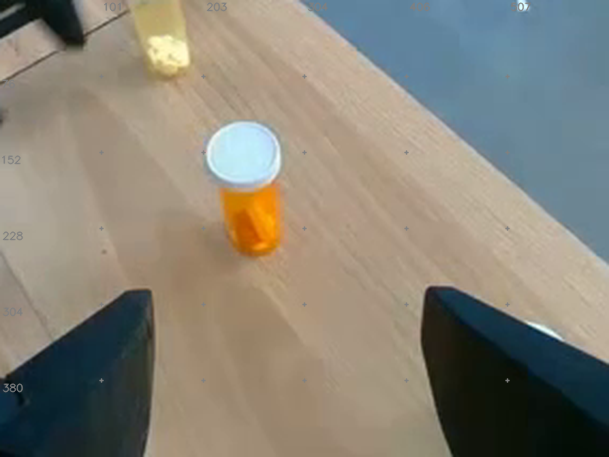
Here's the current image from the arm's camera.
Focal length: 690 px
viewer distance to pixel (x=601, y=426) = 68 mm.
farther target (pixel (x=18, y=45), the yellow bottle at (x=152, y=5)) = Pixel (x=18, y=45).
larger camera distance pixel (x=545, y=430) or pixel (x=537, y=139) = Pixel (x=537, y=139).
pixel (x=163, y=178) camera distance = 311 mm.
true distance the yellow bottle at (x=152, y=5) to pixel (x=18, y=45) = 100 mm.
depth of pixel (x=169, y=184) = 308 mm.
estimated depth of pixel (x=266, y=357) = 270 mm.
